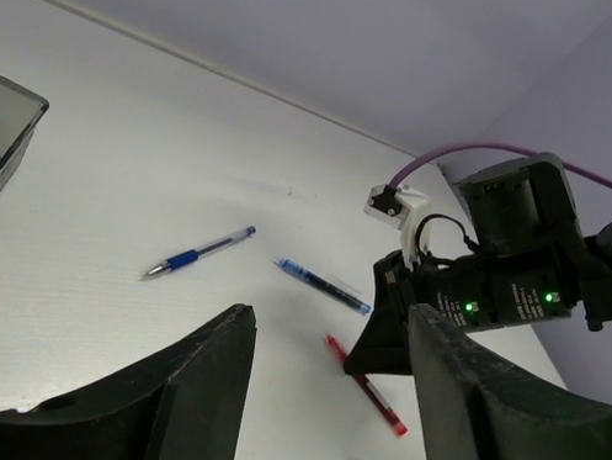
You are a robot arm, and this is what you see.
Give the depth of the blue pen at (187, 258) relative to the camera.
[A] 0.15 m
[B] 0.40 m
[C] 0.24 m
[D] 0.09 m

B

how far till the fingertips are even with the red pen at (333, 342)
[A] 0.27 m
[B] 0.49 m
[C] 0.15 m
[D] 0.08 m

C

Operator check: the blue pen at (187, 258) left or right of TCP?
[A] left
[B] right

A

